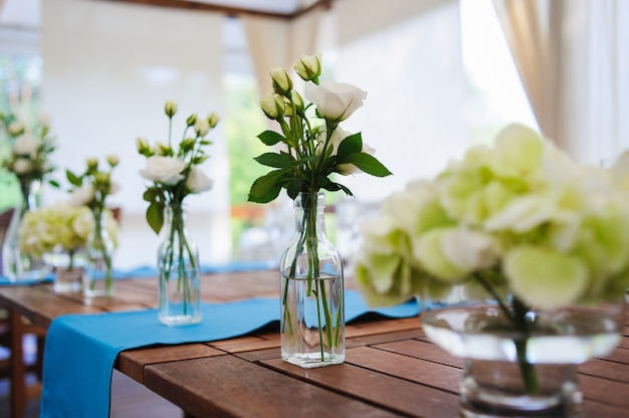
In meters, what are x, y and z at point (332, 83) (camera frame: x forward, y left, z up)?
(0.93, -0.02, 0.17)

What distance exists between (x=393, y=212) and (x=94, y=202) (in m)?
1.53

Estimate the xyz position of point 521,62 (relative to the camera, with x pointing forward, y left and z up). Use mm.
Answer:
(4012, -1190, 839)

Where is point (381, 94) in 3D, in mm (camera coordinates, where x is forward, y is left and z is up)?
(5098, -487, 831)

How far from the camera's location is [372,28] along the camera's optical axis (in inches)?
204

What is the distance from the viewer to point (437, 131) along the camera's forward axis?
15.2ft

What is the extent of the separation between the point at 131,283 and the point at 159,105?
364 cm

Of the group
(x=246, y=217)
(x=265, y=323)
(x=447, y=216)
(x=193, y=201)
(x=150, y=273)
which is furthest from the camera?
(x=246, y=217)

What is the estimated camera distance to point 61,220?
2.19 meters

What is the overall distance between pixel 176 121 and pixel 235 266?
10.8 feet

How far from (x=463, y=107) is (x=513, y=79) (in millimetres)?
374

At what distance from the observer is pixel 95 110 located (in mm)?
5480

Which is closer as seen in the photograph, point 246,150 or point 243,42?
point 243,42

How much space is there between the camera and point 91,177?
2.28 meters

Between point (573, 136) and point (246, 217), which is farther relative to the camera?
point (246, 217)

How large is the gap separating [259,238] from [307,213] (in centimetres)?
522

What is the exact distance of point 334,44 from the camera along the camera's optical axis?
232 inches

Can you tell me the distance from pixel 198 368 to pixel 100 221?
115 cm

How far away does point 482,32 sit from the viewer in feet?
15.3

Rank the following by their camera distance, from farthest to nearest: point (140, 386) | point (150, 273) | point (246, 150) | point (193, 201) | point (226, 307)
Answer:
point (246, 150), point (193, 201), point (140, 386), point (150, 273), point (226, 307)

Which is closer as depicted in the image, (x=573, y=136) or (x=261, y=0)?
(x=573, y=136)

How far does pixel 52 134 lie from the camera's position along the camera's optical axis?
5328 millimetres

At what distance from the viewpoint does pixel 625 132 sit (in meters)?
3.48
